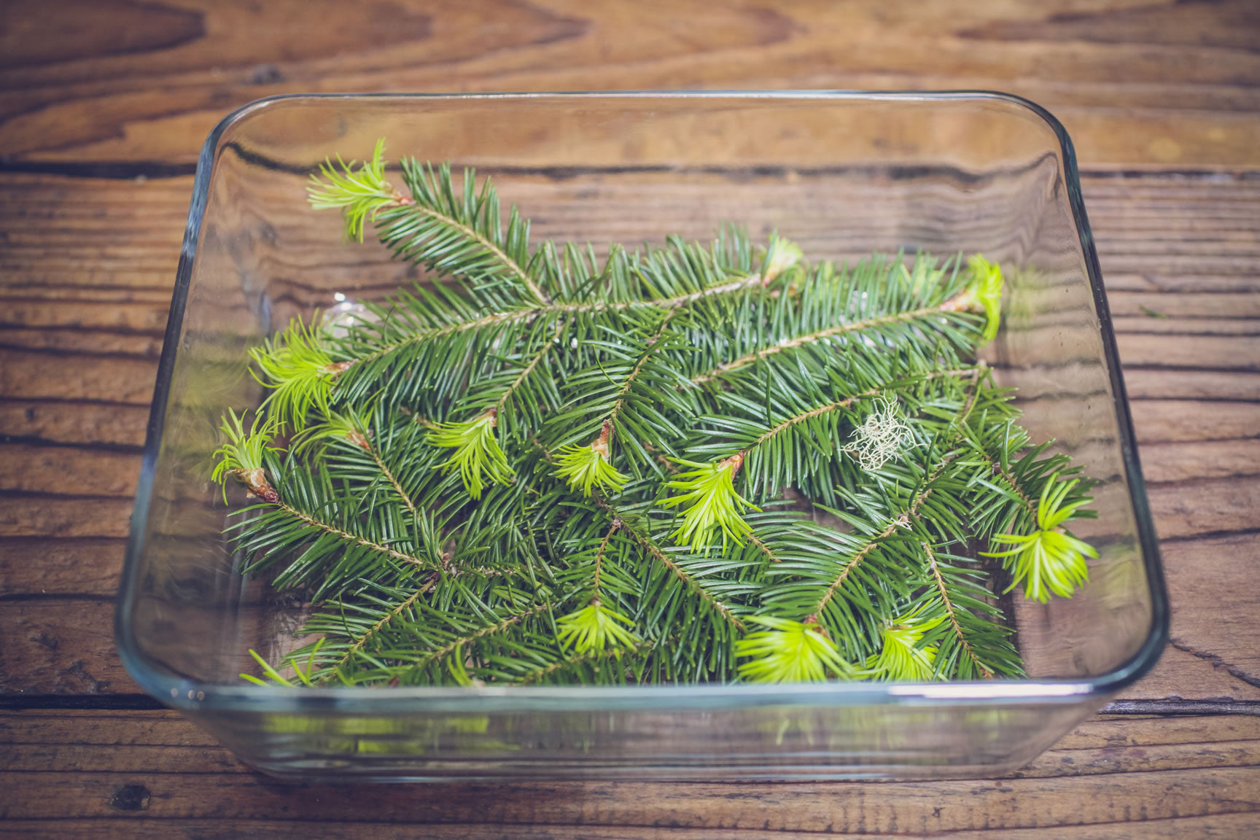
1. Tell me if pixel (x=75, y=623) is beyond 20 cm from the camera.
yes
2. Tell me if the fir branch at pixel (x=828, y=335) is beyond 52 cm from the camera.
no
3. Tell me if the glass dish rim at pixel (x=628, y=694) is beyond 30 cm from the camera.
no
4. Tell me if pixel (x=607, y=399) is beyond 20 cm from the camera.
yes
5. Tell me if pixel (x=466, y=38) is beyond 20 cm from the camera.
yes
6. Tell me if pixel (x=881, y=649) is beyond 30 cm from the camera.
no
